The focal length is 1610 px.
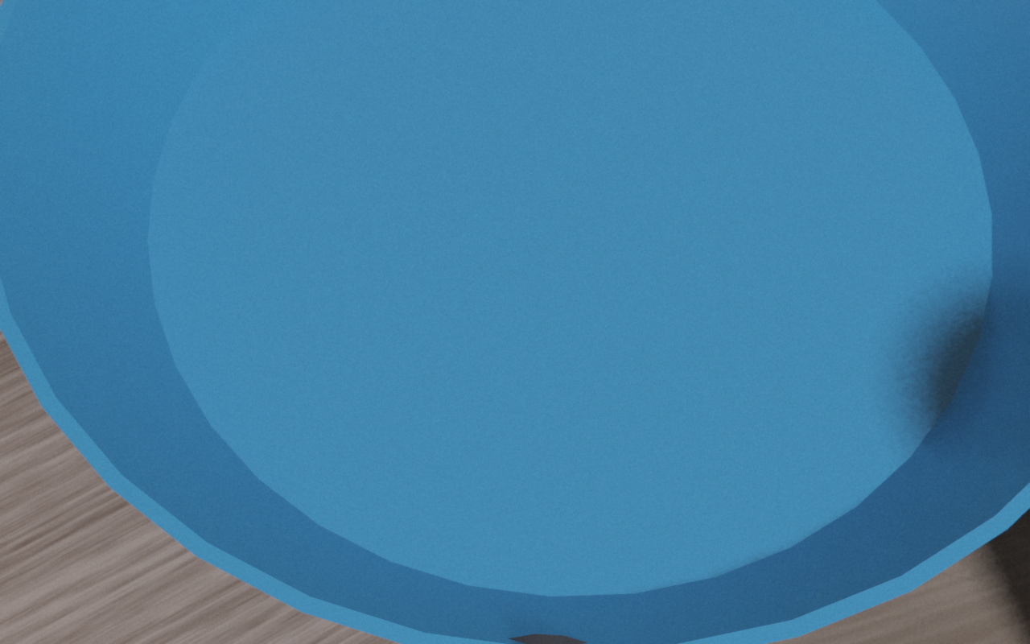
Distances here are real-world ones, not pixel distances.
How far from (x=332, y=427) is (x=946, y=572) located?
126 millimetres

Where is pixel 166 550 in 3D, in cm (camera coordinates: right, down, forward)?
(-7.0, 4.6, 32.3)

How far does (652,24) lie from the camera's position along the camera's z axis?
1.251ft

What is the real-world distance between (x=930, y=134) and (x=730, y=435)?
9.1 centimetres

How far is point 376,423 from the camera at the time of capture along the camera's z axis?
1.083ft

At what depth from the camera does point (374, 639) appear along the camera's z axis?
31.3 centimetres

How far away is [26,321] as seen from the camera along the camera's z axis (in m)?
0.299

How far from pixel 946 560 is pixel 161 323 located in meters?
0.169

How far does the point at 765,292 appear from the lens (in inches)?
13.57

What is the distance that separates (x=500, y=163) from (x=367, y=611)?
0.127 metres

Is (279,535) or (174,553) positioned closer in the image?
(279,535)

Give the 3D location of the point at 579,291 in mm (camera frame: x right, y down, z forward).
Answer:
(14, -7, 345)

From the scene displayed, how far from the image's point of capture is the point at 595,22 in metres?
0.382

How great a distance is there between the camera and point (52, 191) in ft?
1.081

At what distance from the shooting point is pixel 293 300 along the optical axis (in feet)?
1.131

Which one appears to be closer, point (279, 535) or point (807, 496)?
point (279, 535)

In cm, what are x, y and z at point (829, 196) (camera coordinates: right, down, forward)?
(7.0, -2.8, 35.7)

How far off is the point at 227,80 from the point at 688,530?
0.151 metres

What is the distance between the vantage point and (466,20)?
382mm

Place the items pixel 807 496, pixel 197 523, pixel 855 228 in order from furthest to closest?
pixel 855 228, pixel 807 496, pixel 197 523

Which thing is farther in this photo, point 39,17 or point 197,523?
point 39,17

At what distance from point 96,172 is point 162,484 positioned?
8.7 centimetres

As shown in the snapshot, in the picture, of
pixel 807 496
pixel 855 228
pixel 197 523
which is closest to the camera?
pixel 197 523
